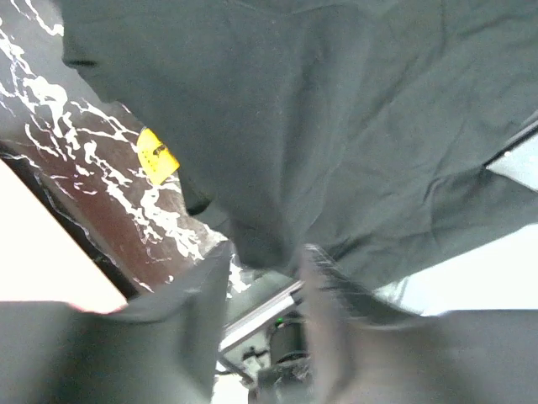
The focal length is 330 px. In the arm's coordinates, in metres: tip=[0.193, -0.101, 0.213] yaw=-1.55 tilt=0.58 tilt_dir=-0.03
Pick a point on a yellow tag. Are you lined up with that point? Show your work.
Yellow tag: pixel (160, 164)
Where the gripper would land: (262, 173)
Gap right in the picture: about -0.096 m
Gap up in the picture: about 0.010 m
Picture right, in the arm's axes = (cos(yaw), sin(yaw)) = (cos(-1.55), sin(-1.55)) = (0.021, -1.000)
Picture up, in the arm's axes = (-sin(yaw), cos(yaw)) = (1.000, 0.021)
Move = gap right * picture right + gap up * picture up = -0.096 * (0.021, -1.000) + 0.010 * (1.000, 0.021) = (0.008, 0.096) m
Goal = tip + move = (0.193, -0.101) + (0.008, 0.096) = (0.201, -0.005) m
Distance to move = sqrt(0.008^2 + 0.096^2) = 0.096 m
Lined up (within 0.02 m)? 0.096 >= 0.02, so no
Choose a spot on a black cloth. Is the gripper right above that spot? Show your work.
Black cloth: pixel (337, 125)
Where the gripper would land: (262, 173)
Gap right in the picture: about 0.075 m
Gap up in the picture: about 0.045 m
Picture right, in the arm's axes = (cos(yaw), sin(yaw)) = (cos(-1.55), sin(-1.55)) = (0.021, -1.000)
Picture up, in the arm's axes = (-sin(yaw), cos(yaw)) = (1.000, 0.021)
Move = gap right * picture right + gap up * picture up = 0.075 * (0.021, -1.000) + 0.045 * (1.000, 0.021) = (0.047, -0.074) m
Goal = tip + move = (0.193, -0.101) + (0.047, -0.074) = (0.240, -0.175) m
Distance to move = sqrt(0.047^2 + (-0.074)^2) = 0.088 m
Lined up (within 0.02 m)? 0.088 >= 0.02, so no
